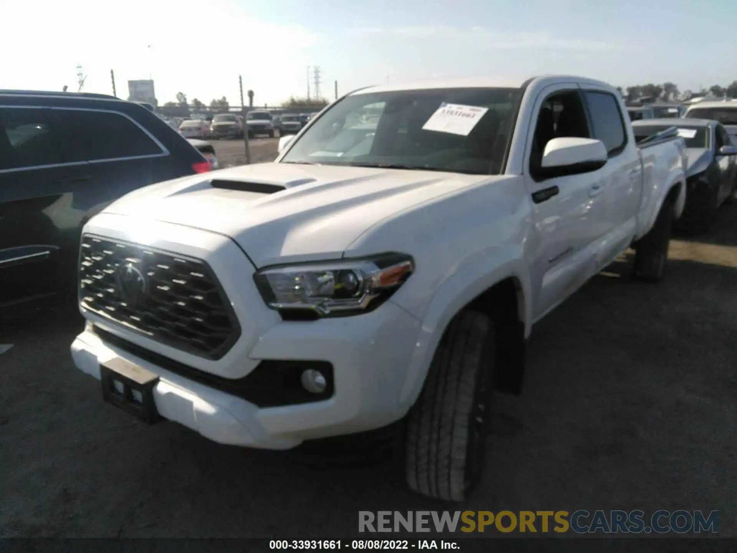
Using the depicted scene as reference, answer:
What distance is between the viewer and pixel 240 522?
2.43m

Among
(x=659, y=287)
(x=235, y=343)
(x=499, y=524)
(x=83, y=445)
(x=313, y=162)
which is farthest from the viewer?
(x=659, y=287)

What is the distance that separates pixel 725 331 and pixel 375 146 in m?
3.06

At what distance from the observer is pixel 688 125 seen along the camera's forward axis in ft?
28.1

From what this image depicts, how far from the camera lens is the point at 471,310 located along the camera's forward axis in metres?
2.56

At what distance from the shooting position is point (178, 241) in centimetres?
213

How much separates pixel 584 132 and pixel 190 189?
248 centimetres

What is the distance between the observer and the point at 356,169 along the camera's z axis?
10.3ft

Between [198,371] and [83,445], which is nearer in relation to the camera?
[198,371]

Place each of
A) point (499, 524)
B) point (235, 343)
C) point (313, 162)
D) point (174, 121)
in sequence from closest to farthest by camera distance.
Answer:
point (235, 343) < point (499, 524) < point (313, 162) < point (174, 121)

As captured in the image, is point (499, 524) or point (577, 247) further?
point (577, 247)

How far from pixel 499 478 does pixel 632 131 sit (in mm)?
3110

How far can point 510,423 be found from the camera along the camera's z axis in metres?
3.19

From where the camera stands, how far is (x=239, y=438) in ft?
6.66

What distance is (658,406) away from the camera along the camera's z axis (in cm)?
336

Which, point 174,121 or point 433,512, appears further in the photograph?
point 174,121

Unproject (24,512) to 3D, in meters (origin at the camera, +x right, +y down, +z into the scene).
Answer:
(-1.43, 0.98, 2.48)

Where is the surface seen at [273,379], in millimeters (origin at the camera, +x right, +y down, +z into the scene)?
(-321, 351, 2031)

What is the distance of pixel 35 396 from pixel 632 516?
3.22m

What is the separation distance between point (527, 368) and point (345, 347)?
2292 millimetres

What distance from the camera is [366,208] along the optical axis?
89.4 inches

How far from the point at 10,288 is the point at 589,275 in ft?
12.5

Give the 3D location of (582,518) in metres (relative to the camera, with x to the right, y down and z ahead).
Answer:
(0.88, 0.99, 2.46)
